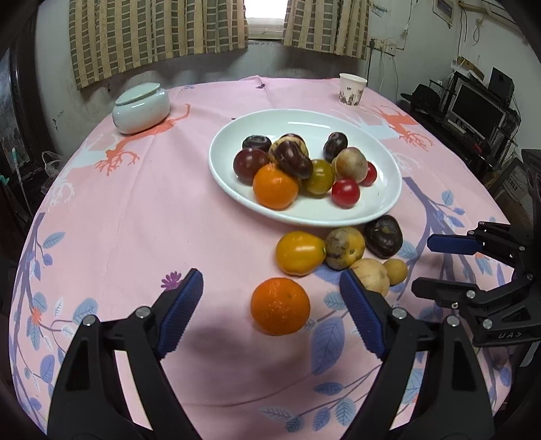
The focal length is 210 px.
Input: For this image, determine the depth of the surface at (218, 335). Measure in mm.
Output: 142
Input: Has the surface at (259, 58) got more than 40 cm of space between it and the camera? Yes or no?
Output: yes
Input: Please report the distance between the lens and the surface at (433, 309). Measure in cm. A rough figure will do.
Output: 15
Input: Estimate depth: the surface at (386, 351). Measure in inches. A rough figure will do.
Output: 2
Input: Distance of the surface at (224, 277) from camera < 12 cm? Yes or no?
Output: no
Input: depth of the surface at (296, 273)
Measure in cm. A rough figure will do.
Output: 17
